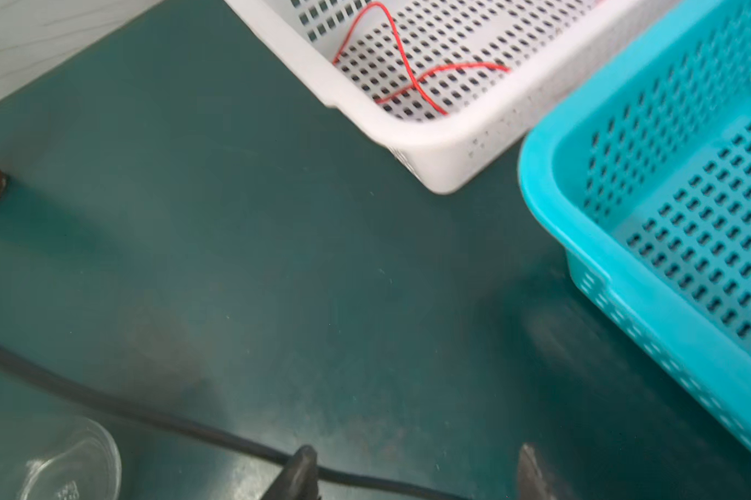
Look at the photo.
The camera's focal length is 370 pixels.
Q1. Would shoving the teal basket near (699, 220) rightward bring it closer to the middle of the picture?
A1. no

Q2. Would you need to add to the teal basket near (699, 220)'s x-coordinate to reach the centre's x?
A2. no

